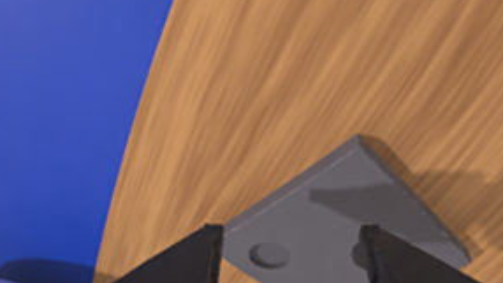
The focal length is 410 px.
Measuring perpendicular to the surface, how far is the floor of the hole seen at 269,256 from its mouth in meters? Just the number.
0.004
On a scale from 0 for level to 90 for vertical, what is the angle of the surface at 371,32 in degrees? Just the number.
0
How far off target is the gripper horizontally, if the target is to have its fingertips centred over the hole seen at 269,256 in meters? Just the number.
0.051
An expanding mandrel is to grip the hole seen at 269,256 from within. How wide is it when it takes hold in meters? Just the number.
0.021
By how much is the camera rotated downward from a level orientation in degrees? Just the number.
54
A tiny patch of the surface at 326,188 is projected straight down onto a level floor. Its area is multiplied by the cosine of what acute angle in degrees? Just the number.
0
